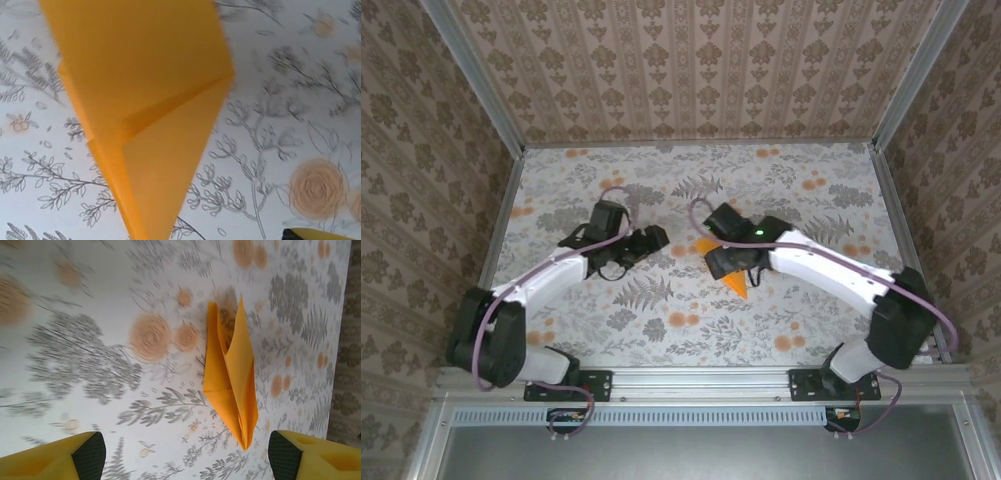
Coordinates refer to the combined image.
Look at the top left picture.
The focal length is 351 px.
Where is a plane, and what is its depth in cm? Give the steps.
Position in the image: (135, 69)
Edges: (75, 110), (231, 64)
Size in pixels = sqrt((231 - 75)**2 + (110 - 64)**2) = 163 px
Physical size ~ 10.0 cm
Depth = focal length * physical size / size in pixels = 351 * 10.0 / 163 = 21.5 cm
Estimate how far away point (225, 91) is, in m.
0.219
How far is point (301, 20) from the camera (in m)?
0.222
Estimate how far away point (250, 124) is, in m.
0.221
